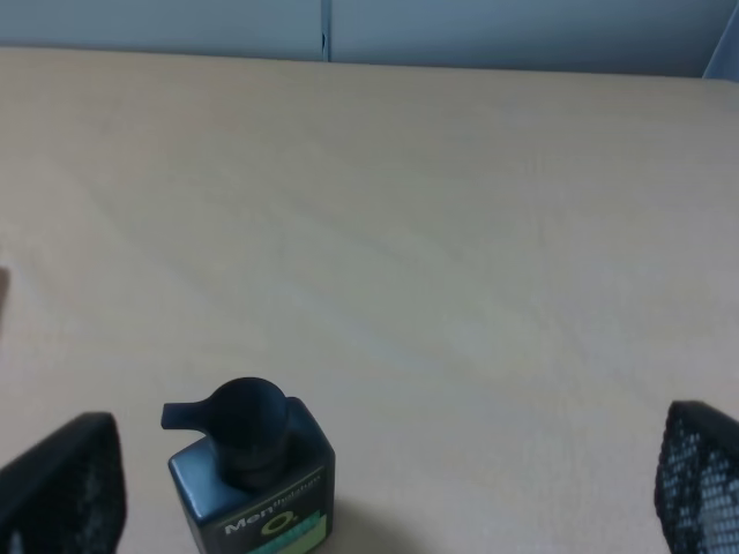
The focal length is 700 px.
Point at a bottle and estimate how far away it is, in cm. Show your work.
Pixel: (252, 481)
Edge pixels: (179, 497), (329, 446)
Size in pixels = √((329 - 179)² + (497 - 446)²) = 158 px
True size ≈ 6.3 cm
Distance from the camera = focal length × true size / size in pixels = 700 × 6.3 / 158 = 27.9 cm
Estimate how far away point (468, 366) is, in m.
0.452
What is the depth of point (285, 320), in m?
0.468
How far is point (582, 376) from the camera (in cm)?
45.4
